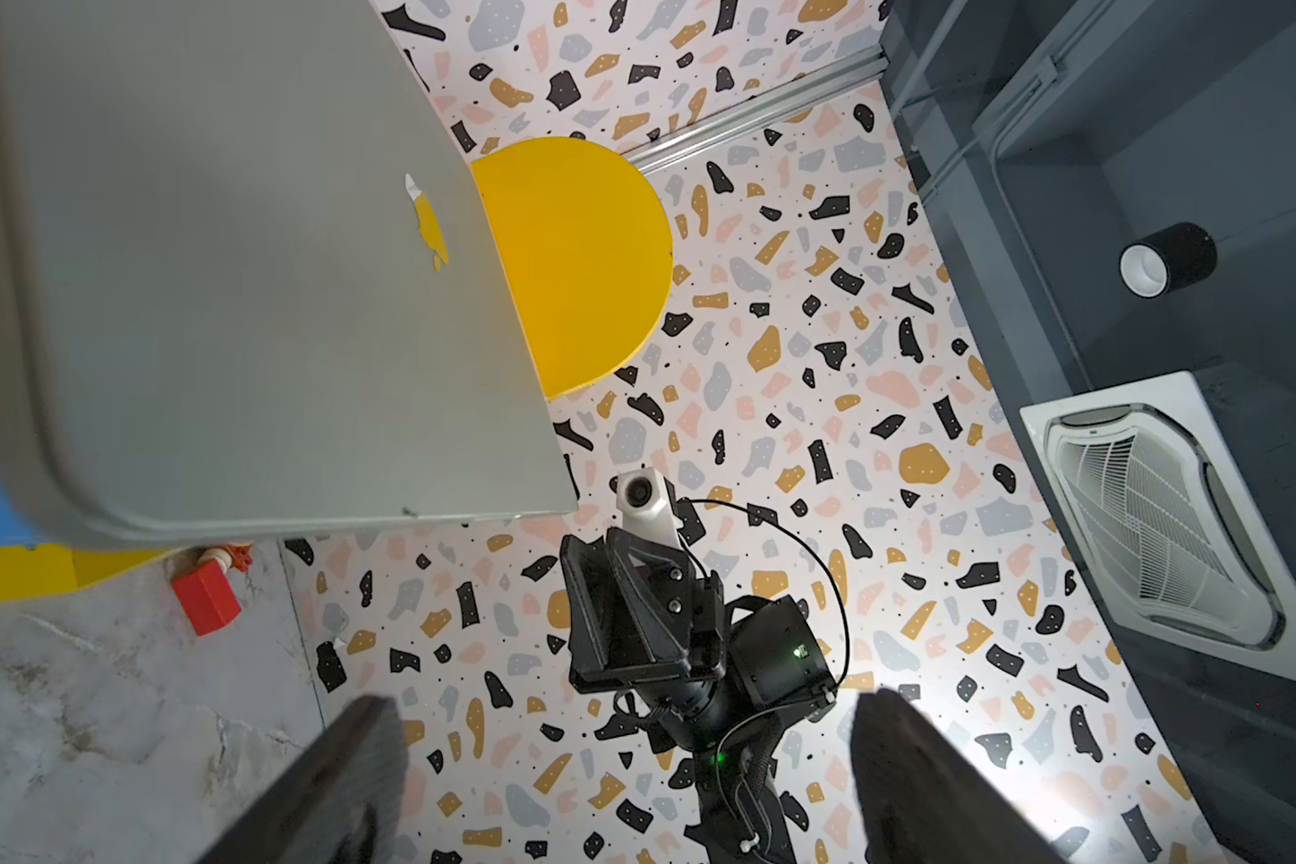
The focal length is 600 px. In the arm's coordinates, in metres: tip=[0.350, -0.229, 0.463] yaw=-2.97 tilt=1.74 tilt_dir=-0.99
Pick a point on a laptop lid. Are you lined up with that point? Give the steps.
Laptop lid: pixel (231, 194)
Spot straight below the gripper: (416, 820)
Gap right in the image ≈ -0.100 m
Gap up in the image ≈ 0.010 m
Image right, in the arm's axes = (cos(yaw), sin(yaw)) = (cos(-2.97), sin(-2.97)) = (-0.985, -0.171)
Image up, in the arm's axes = (-sin(yaw), cos(yaw)) = (0.171, -0.985)
Move = gap right * image right + gap up * image up = -0.100 * (-0.985, -0.171) + 0.010 * (0.171, -0.985) = (0.100, 0.007) m
New position = tip + move = (0.350, -0.229) + (0.100, 0.007) = (0.450, -0.222) m
Length of the move = sqrt(0.100^2 + 0.007^2) = 0.100 m
Lined up (within 0.02 m)? 0.100 >= 0.02, so no
